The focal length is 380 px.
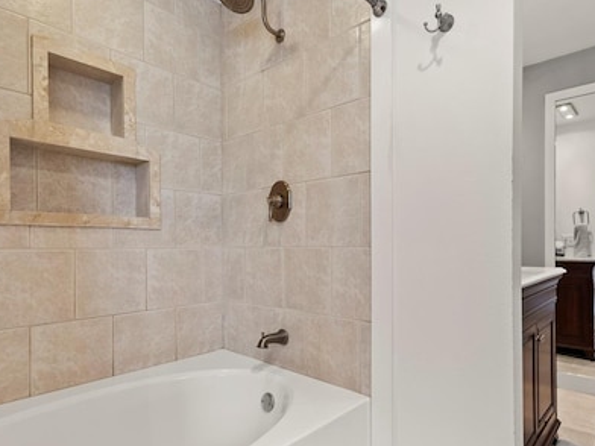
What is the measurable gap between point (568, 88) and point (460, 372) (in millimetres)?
2495

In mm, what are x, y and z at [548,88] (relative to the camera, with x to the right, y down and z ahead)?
(1862, -981, 2770)

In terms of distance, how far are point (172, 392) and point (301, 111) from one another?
1.36 m

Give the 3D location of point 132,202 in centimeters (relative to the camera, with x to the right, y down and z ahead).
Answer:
(-77, -9, 185)

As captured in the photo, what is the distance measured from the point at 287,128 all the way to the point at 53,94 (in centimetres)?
96

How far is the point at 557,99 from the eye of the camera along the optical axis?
2.68 m

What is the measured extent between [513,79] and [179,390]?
172 centimetres

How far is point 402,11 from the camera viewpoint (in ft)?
4.55

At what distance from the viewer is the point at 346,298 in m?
1.51

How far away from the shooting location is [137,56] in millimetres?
1827

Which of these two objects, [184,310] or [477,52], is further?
[184,310]

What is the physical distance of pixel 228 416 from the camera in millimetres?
1664

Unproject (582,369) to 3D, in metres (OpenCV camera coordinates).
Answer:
(1.92, 0.99, 2.37)

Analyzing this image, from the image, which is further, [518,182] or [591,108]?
[591,108]

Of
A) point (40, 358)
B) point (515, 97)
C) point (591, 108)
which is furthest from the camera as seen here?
point (591, 108)

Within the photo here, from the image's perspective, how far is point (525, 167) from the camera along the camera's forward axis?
289 centimetres

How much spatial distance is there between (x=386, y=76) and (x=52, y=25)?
1319 millimetres

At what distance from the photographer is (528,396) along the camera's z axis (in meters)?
1.41

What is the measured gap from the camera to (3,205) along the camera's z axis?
1.43m

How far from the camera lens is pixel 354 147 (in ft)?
4.96

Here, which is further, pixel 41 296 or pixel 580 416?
pixel 580 416

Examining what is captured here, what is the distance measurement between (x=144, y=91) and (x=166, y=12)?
432 mm

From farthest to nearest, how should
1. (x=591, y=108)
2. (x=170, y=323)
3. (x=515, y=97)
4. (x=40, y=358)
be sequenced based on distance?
(x=591, y=108) > (x=170, y=323) > (x=40, y=358) > (x=515, y=97)
